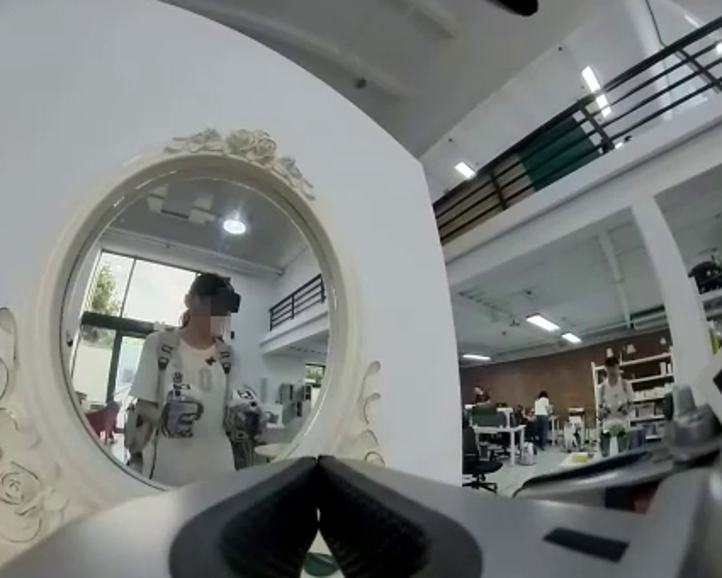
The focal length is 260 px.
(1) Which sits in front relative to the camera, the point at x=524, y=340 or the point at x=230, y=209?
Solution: The point at x=230, y=209.
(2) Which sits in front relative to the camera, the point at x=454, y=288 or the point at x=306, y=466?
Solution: The point at x=306, y=466.
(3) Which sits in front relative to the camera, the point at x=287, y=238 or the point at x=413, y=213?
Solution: The point at x=287, y=238.
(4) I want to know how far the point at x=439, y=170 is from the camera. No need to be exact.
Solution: Approximately 419 cm.
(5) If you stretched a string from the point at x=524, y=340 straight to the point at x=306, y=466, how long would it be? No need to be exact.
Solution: Approximately 610 cm.
